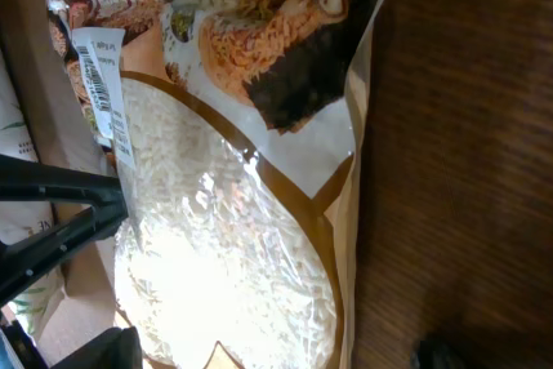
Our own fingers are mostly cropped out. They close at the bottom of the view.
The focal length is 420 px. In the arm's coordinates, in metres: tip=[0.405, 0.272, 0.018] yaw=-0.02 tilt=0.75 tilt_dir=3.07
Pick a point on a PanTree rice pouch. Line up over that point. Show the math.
PanTree rice pouch: pixel (217, 57)
Where the gripper would land: (299, 332)
Error right in the picture ≈ -0.017 m
Error up in the picture ≈ 0.063 m
Picture right, in the arm's axes = (cos(yaw), sin(yaw)) = (cos(-0.02), sin(-0.02)) = (1.000, -0.020)
Picture up, in the arm's axes = (-sin(yaw), cos(yaw)) = (0.020, 1.000)
Move = error right × picture right + error up × picture up = -0.017 × (1.000, -0.020) + 0.063 × (0.020, 1.000) = (-0.016, 0.063) m
New position = tip + move = (0.405, 0.272) + (-0.016, 0.063) = (0.389, 0.335) m
Distance to move = √((-0.016)² + 0.063²) = 0.065 m
Lined up already (within 0.02 m)? 0.065 ≥ 0.02, so no
